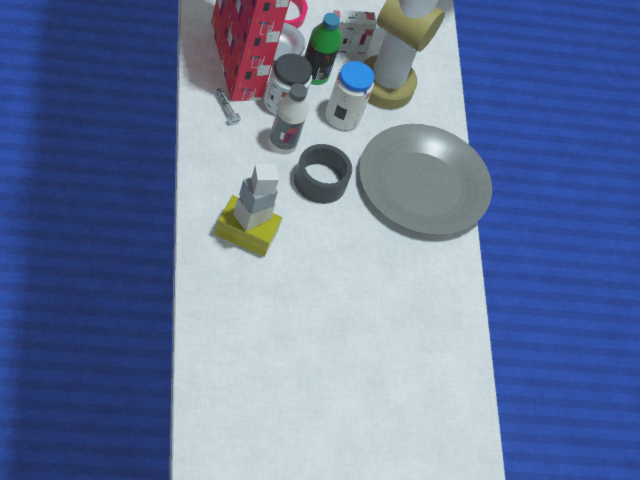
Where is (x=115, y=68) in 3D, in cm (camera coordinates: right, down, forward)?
(-51.2, -42.9, 407.9)

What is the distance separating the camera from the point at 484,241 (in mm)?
4012

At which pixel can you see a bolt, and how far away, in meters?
[228, 108], 2.896 meters

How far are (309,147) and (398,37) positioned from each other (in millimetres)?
250

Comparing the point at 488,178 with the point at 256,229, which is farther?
the point at 488,178

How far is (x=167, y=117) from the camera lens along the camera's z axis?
4.025m

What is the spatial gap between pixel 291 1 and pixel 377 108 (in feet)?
0.937

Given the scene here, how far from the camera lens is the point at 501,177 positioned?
413.9 centimetres

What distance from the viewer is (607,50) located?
14.679 feet

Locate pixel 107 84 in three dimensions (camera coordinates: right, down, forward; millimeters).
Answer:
(-527, -386, 4045)

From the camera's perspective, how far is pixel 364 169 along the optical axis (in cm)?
287.7

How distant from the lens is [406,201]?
9.438ft

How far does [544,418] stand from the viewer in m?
3.757

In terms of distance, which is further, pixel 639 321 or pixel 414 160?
pixel 639 321

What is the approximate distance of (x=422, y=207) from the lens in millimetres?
2877

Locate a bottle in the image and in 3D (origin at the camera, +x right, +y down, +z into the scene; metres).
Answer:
[289,121], at (-0.053, -0.204, 2.808)

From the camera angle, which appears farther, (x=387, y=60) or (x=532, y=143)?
(x=532, y=143)

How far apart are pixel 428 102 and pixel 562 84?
142.4 centimetres

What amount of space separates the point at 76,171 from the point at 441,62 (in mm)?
1143
